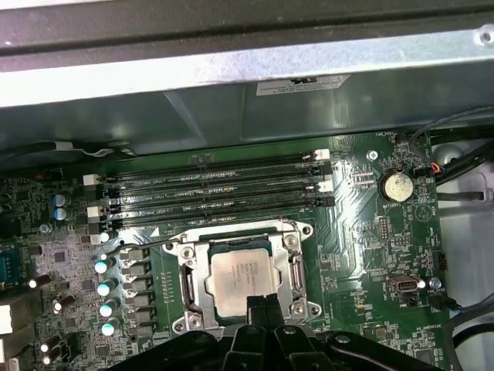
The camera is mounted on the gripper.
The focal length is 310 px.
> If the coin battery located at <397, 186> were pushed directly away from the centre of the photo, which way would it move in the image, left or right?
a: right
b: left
a
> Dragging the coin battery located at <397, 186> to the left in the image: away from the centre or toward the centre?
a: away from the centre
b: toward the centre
b
